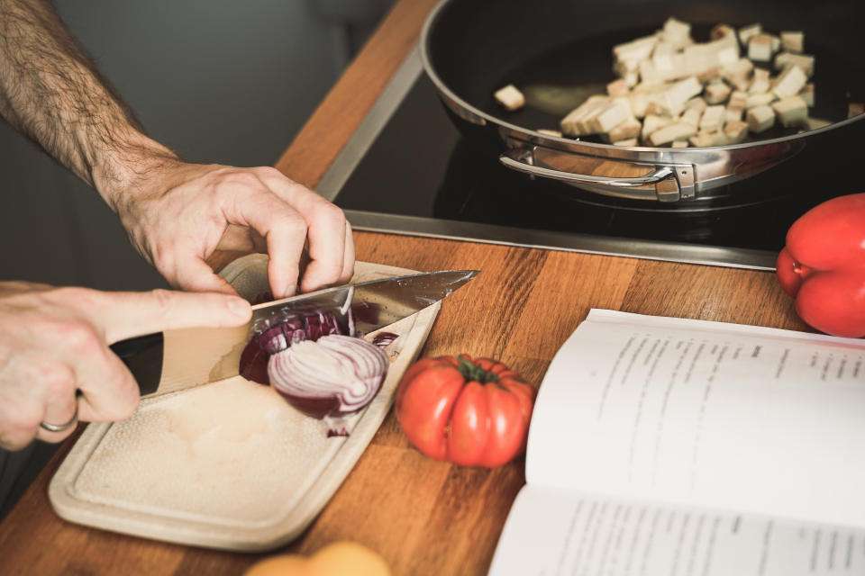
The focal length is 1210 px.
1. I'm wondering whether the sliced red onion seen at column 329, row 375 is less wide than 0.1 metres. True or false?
True.
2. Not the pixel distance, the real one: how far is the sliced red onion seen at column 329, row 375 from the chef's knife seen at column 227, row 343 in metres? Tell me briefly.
Somewhere around 0.071 metres.
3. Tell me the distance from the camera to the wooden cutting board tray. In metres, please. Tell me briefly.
0.754 metres, roughly.
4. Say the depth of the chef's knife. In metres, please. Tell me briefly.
About 0.778 metres.
